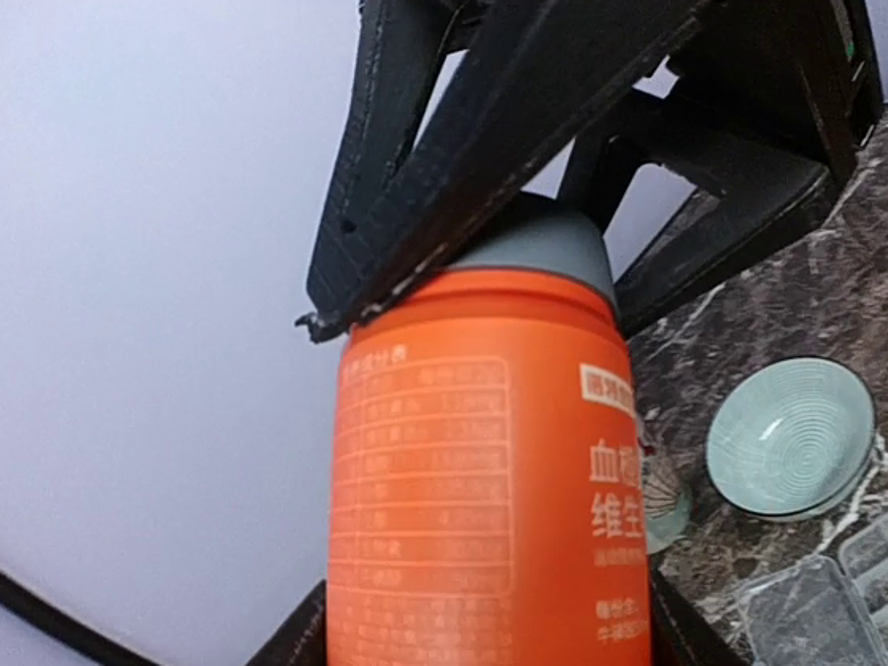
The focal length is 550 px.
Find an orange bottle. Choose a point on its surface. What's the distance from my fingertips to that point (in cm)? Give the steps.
Where the fingertips would meet: at (491, 601), depth: about 9.2 cm
Orange bottle: at (493, 453), depth: about 6.9 cm
Ahead = object depth - fingertip depth = 6.9 - 9.2 = -2.3 cm
Right of the fingertips: about -0.1 cm
Down from the fingertips: about -3.6 cm
Total distance = sqrt(ahead^2 + right^2 + down^2) = sqrt((-2.3)^2 + (-0.1)^2 + (-3.6)^2) = 4.3 cm
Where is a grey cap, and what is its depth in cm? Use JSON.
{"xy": [540, 251], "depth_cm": 8.3}
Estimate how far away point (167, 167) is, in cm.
44.5
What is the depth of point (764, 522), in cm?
31.3
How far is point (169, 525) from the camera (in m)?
0.52
